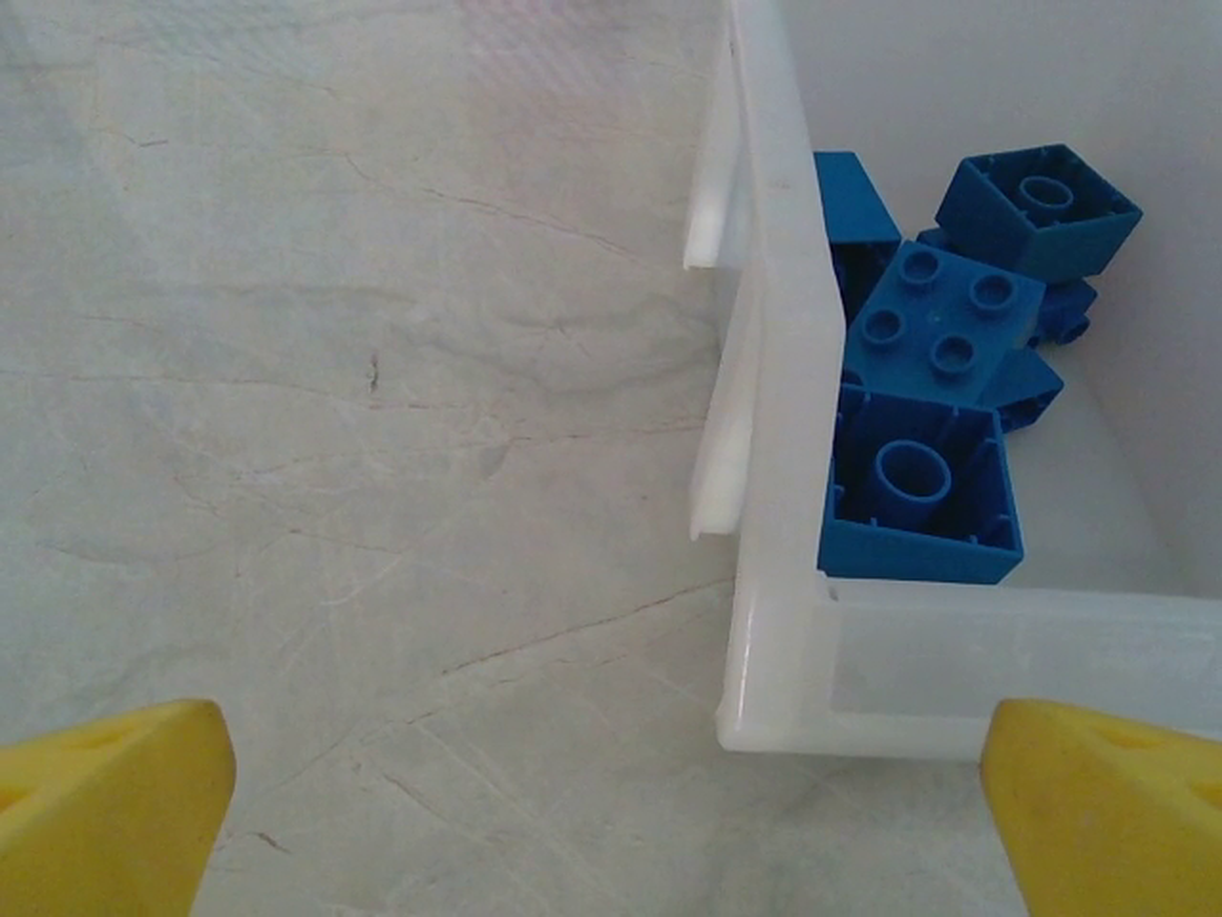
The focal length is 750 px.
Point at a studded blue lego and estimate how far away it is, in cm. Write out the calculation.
Location: (1033, 211)
Edges: (957, 173), (1118, 249)
Size in pixels = sqrt((1118 - 957)**2 + (249 - 173)**2) = 178 px
Real size ~ 4.3 cm
Depth = focal length * real size / size in pixels = 750 * 4.3 / 178 = 18.1 cm
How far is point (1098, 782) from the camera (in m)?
0.073
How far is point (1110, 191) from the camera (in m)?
0.180
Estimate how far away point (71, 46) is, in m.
0.284
